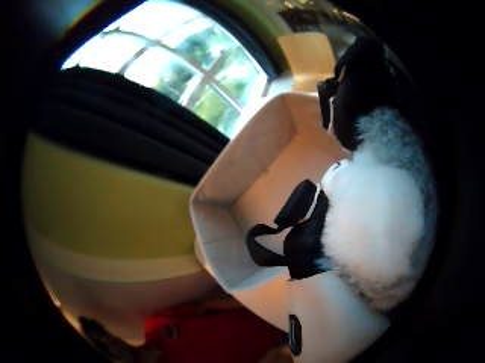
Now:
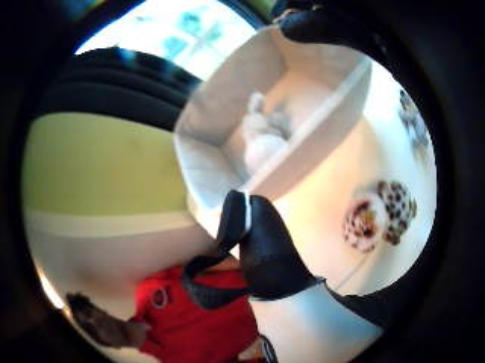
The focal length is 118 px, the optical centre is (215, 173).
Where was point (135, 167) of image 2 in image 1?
[150, 219]
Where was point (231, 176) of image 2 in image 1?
[242, 240]
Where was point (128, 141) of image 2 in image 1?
[143, 196]
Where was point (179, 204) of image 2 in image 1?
[188, 250]
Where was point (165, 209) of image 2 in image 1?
[175, 254]
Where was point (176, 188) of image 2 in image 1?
[186, 236]
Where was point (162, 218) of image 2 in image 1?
[173, 263]
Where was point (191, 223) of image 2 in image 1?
[198, 269]
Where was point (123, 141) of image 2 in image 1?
[139, 195]
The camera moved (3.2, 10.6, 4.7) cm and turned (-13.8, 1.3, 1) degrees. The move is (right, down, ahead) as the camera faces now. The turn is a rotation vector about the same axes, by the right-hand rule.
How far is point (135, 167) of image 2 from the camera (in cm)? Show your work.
Match in image 1: (150, 219)
Lens distortion: too large to triangulate
Depth by eye ≈ 38.0 cm
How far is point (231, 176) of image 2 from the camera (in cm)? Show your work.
Match in image 1: (242, 240)
Lens distortion: too large to triangulate
Depth by eye ≈ 29.0 cm
